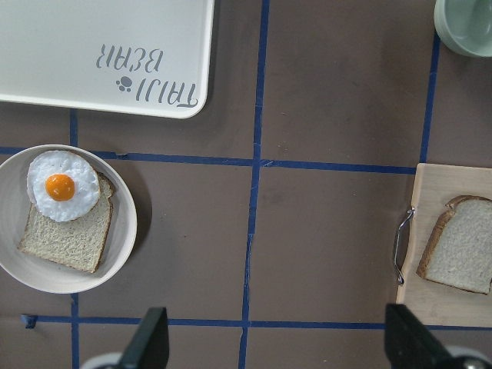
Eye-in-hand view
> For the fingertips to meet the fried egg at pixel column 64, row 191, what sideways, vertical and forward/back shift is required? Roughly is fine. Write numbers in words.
Left: ten inches / up: one inch / forward: eleven inches.
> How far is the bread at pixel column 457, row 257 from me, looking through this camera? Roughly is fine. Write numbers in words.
Twenty inches.
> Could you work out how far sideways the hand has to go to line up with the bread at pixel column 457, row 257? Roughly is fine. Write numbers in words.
Right: eleven inches.
